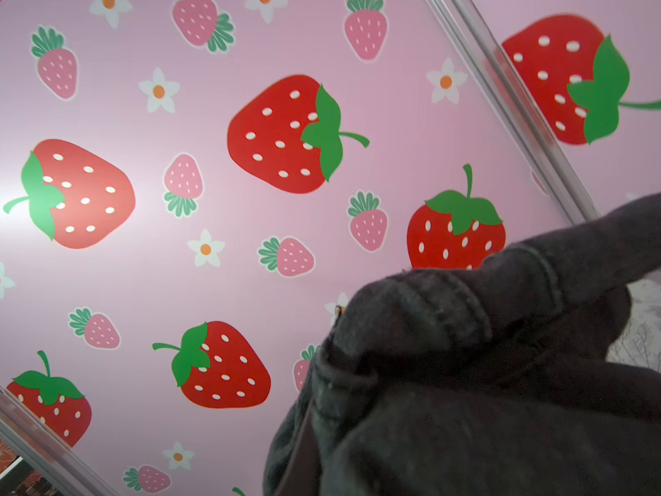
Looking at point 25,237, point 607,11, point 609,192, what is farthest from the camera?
point 25,237

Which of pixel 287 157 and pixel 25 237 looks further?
pixel 25 237

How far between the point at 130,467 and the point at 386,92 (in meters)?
0.83

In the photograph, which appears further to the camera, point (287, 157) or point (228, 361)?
point (228, 361)

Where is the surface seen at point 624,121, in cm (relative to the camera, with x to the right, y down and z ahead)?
(34.0, -13.7, 30.7)

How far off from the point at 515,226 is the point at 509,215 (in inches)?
0.86

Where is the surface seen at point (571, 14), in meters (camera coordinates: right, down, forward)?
(0.260, -0.235, 0.286)

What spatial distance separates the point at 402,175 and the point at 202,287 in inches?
15.53

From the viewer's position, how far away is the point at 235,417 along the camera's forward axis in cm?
56.9

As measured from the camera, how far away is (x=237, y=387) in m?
0.56

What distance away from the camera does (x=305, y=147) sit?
464mm

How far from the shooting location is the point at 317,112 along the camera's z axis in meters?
0.45

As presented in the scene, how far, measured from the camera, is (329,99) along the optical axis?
448 mm

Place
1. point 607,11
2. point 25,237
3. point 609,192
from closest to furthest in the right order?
point 607,11 → point 609,192 → point 25,237

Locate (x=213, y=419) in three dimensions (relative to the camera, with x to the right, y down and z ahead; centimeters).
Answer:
(-22.6, 31.2, 57.2)

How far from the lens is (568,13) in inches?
11.33

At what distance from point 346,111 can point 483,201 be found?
26.9 cm

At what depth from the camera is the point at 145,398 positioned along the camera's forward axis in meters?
0.57

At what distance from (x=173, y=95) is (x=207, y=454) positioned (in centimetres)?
62.9

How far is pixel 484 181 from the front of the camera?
460mm

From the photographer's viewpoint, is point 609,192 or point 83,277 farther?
point 83,277

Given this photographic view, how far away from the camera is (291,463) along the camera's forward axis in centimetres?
6.6

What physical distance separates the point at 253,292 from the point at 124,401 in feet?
1.10
